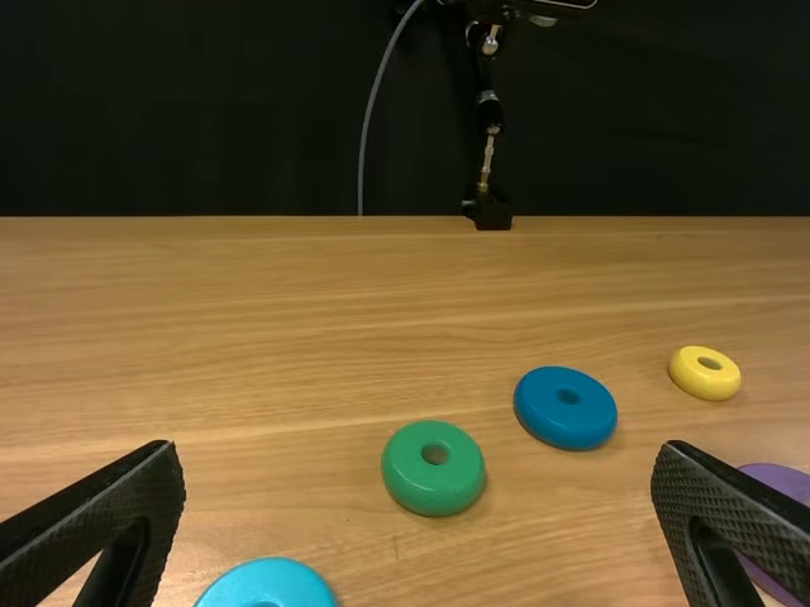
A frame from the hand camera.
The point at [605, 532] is 0 millimeters above the work surface.
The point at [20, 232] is 0 millimeters above the work surface.
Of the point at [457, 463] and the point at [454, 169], the point at [454, 169] is higher.
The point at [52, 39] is 167 millimeters above the work surface.
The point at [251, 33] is 190 millimeters above the work surface.
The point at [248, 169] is 37 millimeters above the work surface.
